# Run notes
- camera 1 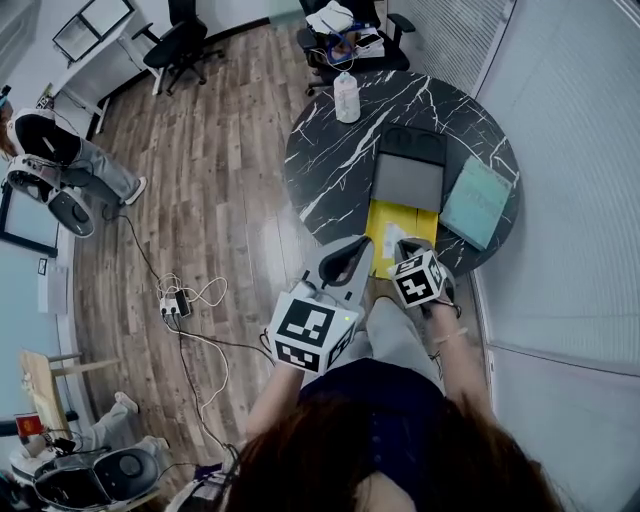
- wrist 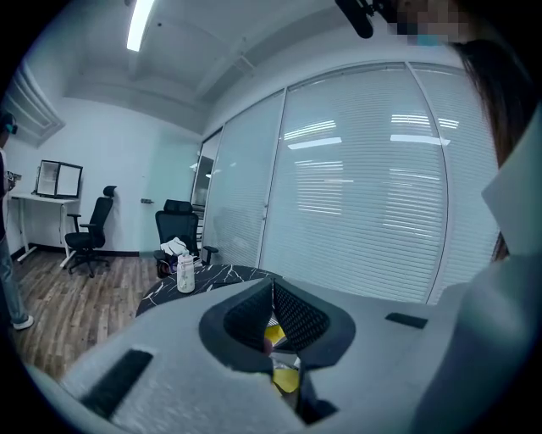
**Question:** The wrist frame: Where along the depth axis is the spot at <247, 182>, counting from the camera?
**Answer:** That's 1.130 metres.

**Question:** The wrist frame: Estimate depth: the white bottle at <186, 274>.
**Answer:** That's 0.454 metres.

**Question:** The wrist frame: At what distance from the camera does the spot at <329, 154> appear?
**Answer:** I'd estimate 0.709 metres.

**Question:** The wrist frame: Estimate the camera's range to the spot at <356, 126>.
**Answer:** 0.603 metres from the camera.

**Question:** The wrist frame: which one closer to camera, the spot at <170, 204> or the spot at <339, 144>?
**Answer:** The closer one is the spot at <339, 144>.

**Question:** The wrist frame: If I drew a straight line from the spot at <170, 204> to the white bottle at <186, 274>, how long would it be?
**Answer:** approx 1.219 metres

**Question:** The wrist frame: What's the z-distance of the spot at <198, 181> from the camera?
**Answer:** The camera is 2.295 metres from the spot at <198, 181>.

